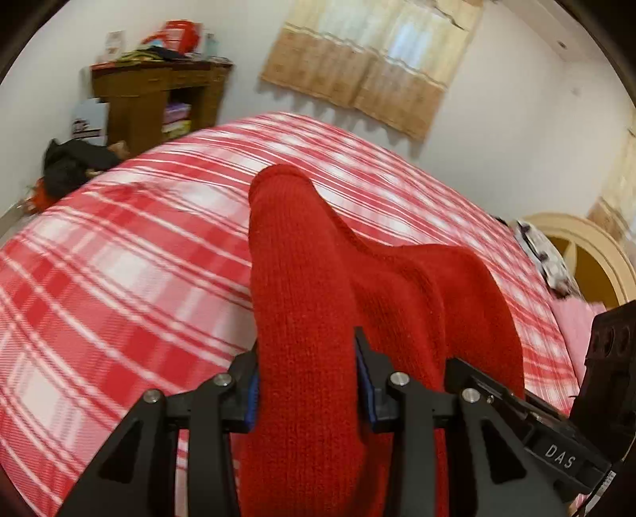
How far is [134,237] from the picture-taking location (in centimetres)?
22.7

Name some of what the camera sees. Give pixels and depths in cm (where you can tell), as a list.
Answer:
- red knitted garment [318,286]: 10.5 cm
- curtain [370,60]

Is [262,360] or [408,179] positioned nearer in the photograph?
[262,360]

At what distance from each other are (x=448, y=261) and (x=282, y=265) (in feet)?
0.434

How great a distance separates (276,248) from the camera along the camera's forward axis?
4.72 inches

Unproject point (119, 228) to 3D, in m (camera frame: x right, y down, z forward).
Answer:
(-0.230, -0.053, 0.225)

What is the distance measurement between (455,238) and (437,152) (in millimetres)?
1596

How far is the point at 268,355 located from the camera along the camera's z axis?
0.279 feet

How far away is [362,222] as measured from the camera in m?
0.433

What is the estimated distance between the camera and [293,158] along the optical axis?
540mm

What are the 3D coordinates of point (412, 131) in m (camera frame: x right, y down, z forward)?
(0.828, -1.129, 1.595)

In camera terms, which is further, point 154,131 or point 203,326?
point 154,131

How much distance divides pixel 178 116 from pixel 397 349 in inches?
77.14

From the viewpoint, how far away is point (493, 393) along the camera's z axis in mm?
87

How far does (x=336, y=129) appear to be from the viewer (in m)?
1.029

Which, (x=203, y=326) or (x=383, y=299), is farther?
(x=203, y=326)

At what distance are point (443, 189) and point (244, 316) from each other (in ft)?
3.830

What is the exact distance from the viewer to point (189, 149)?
415mm
